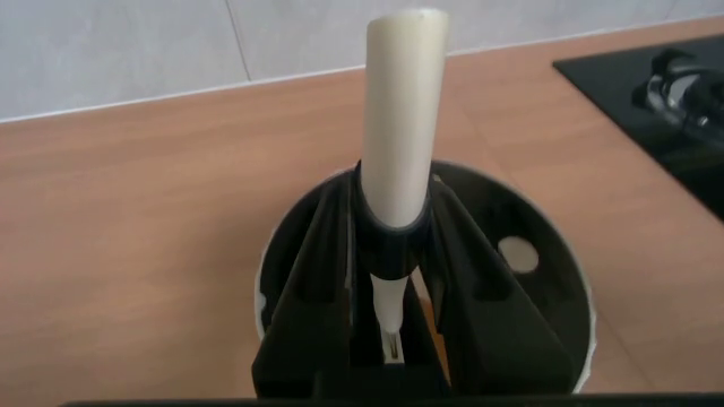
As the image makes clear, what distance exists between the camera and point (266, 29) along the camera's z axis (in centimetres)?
55.9

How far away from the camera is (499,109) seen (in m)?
0.56

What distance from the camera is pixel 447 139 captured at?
0.51m

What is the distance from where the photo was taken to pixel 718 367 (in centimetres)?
31.7

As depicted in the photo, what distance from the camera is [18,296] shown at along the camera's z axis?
357mm

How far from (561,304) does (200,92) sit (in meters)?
0.59

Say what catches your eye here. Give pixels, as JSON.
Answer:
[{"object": "cream handle", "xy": [404, 114]}]

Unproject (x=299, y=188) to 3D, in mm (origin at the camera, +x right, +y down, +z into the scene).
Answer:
(-73, -23, 447)

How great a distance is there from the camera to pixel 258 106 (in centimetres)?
55.7

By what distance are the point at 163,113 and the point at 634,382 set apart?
64.5 centimetres

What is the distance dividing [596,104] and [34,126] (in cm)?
82.5

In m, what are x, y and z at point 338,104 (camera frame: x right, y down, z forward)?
(-0.031, -0.155, 0.558)

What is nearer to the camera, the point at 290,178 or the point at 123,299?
the point at 123,299

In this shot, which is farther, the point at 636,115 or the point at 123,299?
the point at 636,115

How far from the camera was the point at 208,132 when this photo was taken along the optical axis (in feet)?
1.70

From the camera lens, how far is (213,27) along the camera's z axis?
53.9 cm

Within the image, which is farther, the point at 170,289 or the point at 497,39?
the point at 497,39

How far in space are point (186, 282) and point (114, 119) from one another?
325 millimetres
